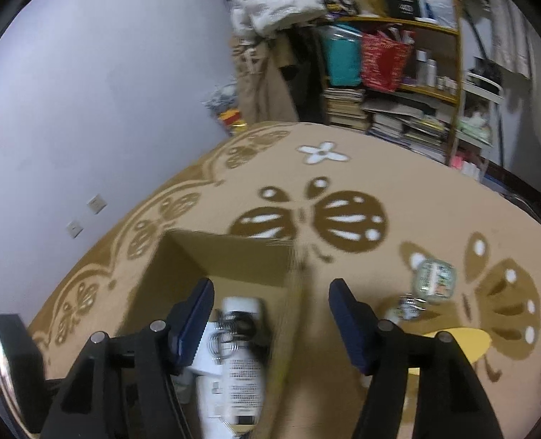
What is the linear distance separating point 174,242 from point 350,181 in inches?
11.45

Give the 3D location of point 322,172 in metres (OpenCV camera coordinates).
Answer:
(0.094, -0.085, 0.386)

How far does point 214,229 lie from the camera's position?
35.4cm

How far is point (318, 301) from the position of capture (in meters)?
0.25

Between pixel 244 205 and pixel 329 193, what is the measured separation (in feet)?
0.47

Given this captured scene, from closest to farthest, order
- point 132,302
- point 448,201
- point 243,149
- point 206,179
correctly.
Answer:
point 132,302 < point 448,201 < point 206,179 < point 243,149

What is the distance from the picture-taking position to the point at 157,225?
0.41 meters

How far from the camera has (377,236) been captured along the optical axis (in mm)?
278

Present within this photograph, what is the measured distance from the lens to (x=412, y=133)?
0.86 m

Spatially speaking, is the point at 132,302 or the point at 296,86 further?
the point at 296,86

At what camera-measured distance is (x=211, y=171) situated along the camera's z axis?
500 millimetres

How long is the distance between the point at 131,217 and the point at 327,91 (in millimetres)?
1027

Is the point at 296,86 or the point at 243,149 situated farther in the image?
the point at 296,86

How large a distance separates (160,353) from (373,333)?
78mm

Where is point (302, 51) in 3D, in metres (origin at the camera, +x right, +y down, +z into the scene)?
(0.176, -0.933, 0.953)

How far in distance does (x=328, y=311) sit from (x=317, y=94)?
1184 millimetres

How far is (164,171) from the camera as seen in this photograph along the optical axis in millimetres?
1175

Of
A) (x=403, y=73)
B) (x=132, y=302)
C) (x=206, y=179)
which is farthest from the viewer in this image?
(x=403, y=73)

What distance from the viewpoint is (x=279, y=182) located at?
1.285 ft

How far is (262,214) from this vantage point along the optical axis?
346mm

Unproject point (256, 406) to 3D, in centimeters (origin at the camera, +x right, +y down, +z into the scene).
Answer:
(-1.3, 16.6, 14.3)

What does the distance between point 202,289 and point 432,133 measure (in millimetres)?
1130
